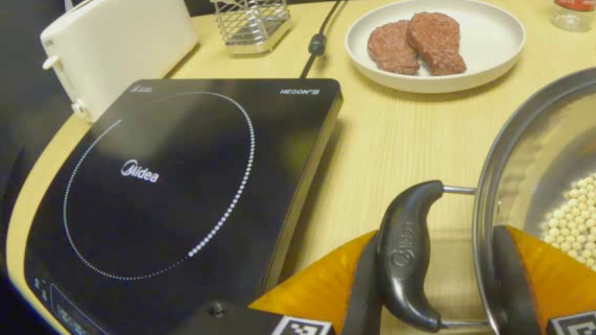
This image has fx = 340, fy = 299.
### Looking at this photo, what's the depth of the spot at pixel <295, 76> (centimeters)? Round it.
40cm or so.

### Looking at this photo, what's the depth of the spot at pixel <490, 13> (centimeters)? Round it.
33cm or so.

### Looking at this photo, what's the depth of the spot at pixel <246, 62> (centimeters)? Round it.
46cm or so.

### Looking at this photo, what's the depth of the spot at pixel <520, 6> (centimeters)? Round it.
36cm or so.

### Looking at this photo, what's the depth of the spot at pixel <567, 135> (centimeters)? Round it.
16cm or so.

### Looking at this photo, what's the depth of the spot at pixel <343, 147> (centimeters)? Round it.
30cm or so.

